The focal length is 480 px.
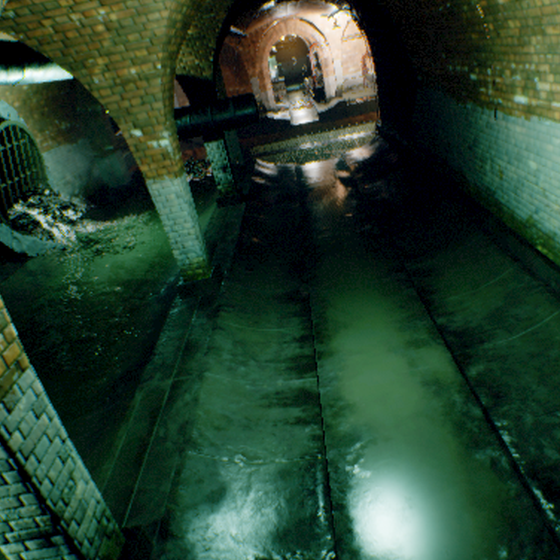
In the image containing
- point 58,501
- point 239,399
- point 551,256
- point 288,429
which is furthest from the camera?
point 551,256

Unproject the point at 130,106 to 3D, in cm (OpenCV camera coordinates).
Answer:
(-189, -219, 644)

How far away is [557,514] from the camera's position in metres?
3.40

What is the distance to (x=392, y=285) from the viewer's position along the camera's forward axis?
7606 mm

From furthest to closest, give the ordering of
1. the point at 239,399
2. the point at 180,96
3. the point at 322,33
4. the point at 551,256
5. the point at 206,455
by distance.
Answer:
the point at 180,96
the point at 322,33
the point at 551,256
the point at 239,399
the point at 206,455

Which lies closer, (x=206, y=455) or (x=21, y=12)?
(x=206, y=455)

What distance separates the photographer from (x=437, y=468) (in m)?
4.20

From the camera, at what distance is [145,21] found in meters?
5.65

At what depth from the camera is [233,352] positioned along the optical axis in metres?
6.17

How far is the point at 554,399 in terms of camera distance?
4.37 metres

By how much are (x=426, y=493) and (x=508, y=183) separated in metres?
4.65

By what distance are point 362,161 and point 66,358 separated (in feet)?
34.7

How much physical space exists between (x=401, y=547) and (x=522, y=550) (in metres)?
0.90

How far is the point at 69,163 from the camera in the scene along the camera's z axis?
1479 cm

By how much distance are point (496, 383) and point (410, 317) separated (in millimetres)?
1914

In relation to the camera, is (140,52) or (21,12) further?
(140,52)

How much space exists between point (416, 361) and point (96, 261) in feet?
28.6

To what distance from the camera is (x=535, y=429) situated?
4162 mm

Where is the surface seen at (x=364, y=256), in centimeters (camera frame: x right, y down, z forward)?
(159, -40, 884)

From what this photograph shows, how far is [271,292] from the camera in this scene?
789cm

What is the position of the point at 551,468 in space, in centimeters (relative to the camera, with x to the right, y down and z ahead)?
(230, 159, 376)

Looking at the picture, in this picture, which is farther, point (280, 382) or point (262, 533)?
point (280, 382)

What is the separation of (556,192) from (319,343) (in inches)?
135
